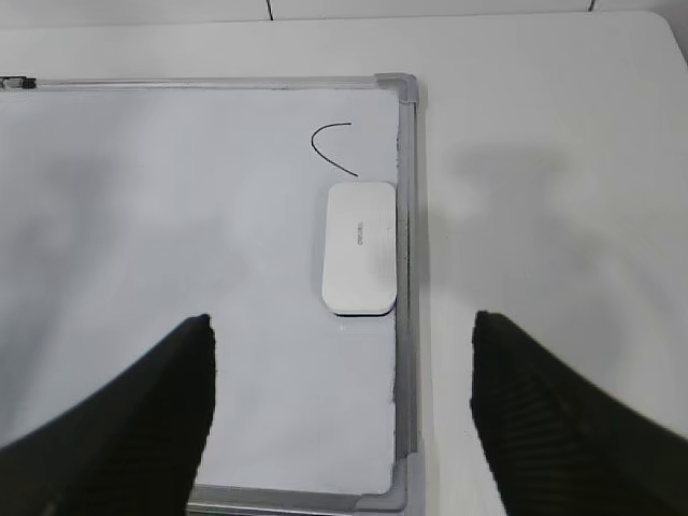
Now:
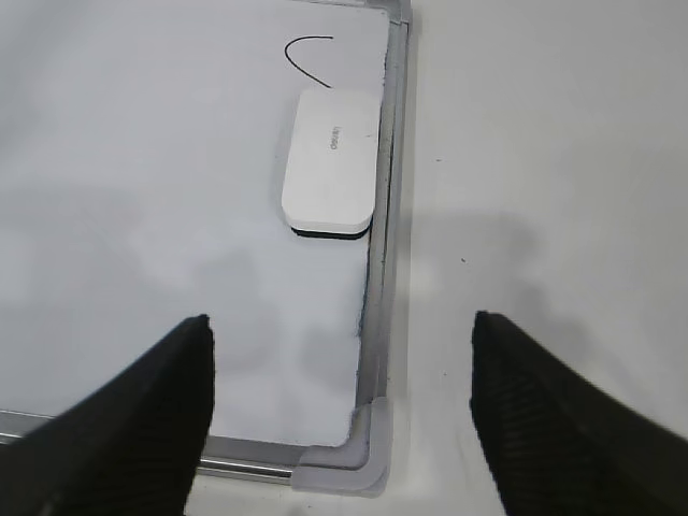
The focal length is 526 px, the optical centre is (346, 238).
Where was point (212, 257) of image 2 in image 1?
[272, 340]
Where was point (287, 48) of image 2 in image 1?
[313, 138]
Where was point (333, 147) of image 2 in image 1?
[360, 243]
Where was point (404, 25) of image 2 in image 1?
[412, 105]
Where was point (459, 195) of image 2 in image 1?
[467, 265]
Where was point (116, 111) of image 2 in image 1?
[181, 215]
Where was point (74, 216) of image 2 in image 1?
[162, 314]
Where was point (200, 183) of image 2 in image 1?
[255, 275]
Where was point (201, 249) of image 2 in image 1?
[263, 334]
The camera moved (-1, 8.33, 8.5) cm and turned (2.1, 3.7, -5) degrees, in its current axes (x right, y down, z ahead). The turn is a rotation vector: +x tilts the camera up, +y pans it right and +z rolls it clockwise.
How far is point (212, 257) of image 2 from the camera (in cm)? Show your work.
In image 1: (272, 340)
Lens distortion: small
Without the rotation = (272, 340) rotated by (-2.1, -3.7, 5) degrees = (227, 353)
Shift in y = 353 - 257 = 96 px
Pixels from centre = 353 - 238 = 115 px
Depth = (focal length * move down - pixels from centre * move ahead) / shift = (526 * 8.33 - 115 * 8.5) / 96 = (4381.58 - 977.5) / 96 = 3404.08 / 96 = 35.5 cm
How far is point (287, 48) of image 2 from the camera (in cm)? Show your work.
In image 1: (313, 138)
Lens distortion: small
Without the rotation = (313, 138) rotated by (-2.1, -3.7, 5) degrees = (287, 153)
Shift in y = 153 - 48 = 105 px
Pixels from centre = 153 - 238 = -85 px
Depth = (focal length * move down - pixels from centre * move ahead) / shift = (526 * 8.33 - (-85) * 8.5) / 105 = (4381.58 - (-722.5)) / 105 = 5104.08 / 105 = 48.6 cm
